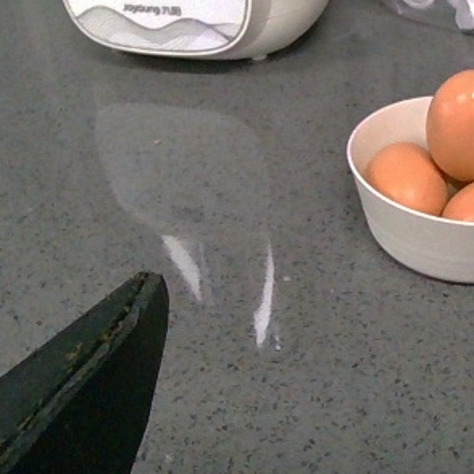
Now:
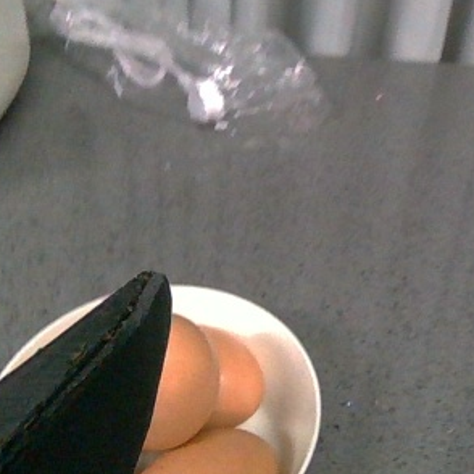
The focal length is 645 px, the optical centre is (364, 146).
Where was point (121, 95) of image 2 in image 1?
[401, 14]
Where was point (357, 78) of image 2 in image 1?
out of view
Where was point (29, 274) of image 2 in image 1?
[349, 112]
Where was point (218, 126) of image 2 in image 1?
out of view
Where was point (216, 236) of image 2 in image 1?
out of view
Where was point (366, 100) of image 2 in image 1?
out of view
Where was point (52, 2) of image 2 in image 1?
out of view
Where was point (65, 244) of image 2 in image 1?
[371, 98]
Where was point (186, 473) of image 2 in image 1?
out of view
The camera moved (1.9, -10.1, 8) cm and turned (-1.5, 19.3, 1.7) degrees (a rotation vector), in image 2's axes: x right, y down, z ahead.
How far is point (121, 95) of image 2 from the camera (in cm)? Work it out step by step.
Same point in image 1: (401, 14)
Lens distortion: small
With the camera's turn undone = (401, 14) rotated by (1.5, -19.3, -1.7) degrees = (174, -7)
Parallax in y = -7 - 95 = -102 px
Pixels from centre = -7 - 146 = -153 px
Depth = (focal length · move down - pixels from centre · move ahead) / parallax = (645 · (-10.1) - (-153) · 8) / (-102) = (-6514.5 - (-1224)) / (-102) = -5290.5 / (-102) = 51.9 cm
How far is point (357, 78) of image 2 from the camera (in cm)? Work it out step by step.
Same point in image 1: out of view, so can't triangulate
Depth by eye ≈ 62.1 cm
